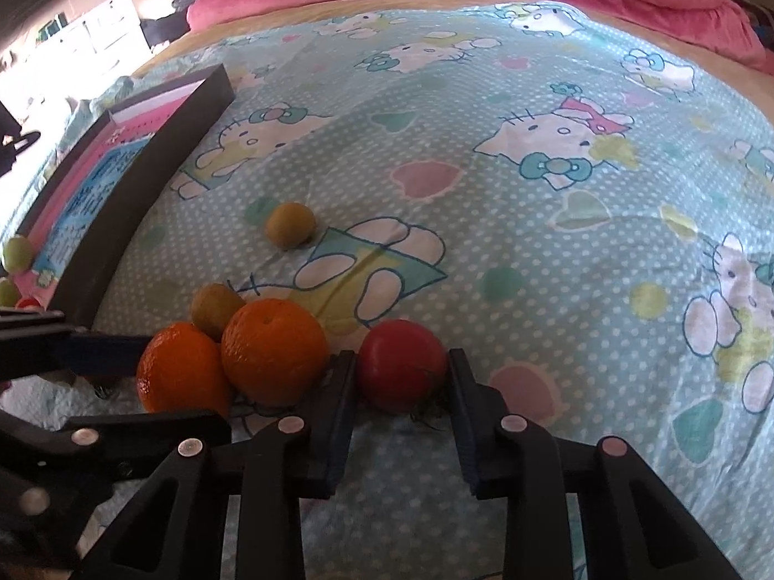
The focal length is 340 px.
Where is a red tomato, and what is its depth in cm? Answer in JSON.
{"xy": [402, 360], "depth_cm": 10.4}
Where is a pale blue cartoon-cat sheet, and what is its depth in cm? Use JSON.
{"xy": [525, 181], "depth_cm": 16.3}
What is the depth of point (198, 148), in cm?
22.1
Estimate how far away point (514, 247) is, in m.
0.142
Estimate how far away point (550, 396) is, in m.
0.102
